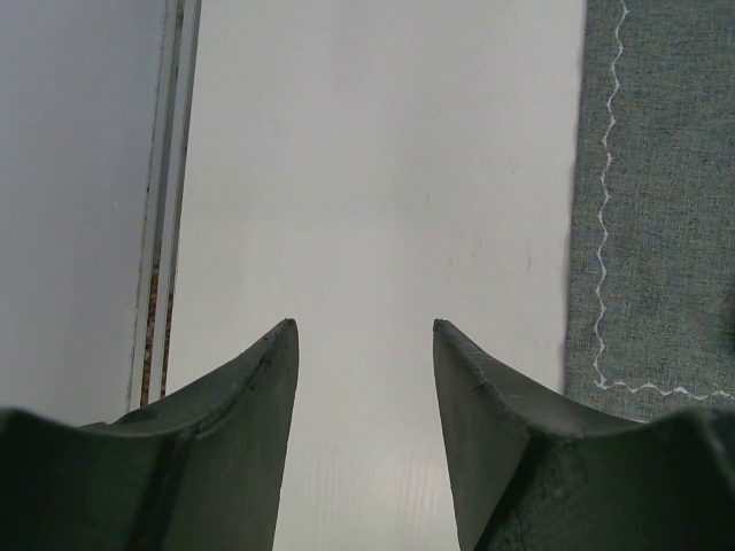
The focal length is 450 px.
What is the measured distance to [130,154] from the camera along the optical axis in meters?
0.36

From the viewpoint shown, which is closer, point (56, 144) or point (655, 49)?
point (655, 49)

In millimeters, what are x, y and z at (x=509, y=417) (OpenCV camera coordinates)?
(23, 23, 72)

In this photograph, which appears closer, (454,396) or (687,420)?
(687,420)

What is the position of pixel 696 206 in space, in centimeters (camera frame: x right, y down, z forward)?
(19.5, -4.2, 26.4)

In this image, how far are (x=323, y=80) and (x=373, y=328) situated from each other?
0.18 metres

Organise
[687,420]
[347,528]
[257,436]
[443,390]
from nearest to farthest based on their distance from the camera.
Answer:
1. [687,420]
2. [257,436]
3. [443,390]
4. [347,528]

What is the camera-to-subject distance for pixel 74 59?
30.7cm

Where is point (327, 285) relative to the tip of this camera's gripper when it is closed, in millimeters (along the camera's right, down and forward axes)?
(-27, -13, 157)

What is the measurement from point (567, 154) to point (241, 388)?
0.857 feet

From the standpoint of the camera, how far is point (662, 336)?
26.4 centimetres

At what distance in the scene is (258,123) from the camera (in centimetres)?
32.1

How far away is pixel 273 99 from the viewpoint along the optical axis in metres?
0.32

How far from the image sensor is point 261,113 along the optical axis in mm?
321

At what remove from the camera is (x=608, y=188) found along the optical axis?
0.897 feet

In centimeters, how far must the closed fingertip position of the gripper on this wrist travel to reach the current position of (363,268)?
15.5

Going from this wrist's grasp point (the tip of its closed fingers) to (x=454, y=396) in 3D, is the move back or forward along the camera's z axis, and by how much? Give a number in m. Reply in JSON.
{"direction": "back", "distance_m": 0.037}

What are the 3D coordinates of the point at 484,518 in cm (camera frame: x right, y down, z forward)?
(2.2, 4.6, 8.5)

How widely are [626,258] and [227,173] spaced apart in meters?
0.27

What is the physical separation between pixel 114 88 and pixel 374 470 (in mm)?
344

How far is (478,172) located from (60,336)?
0.31 m

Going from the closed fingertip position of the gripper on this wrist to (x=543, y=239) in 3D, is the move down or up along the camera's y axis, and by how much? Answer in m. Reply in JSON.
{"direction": "up", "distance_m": 0.042}

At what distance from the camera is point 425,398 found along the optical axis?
29.1 cm

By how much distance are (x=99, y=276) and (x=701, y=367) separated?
1.371 feet

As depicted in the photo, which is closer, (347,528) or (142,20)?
(347,528)

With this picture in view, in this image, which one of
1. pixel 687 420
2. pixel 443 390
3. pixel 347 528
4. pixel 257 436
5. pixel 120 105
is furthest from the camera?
pixel 120 105

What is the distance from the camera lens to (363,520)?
29.6 centimetres
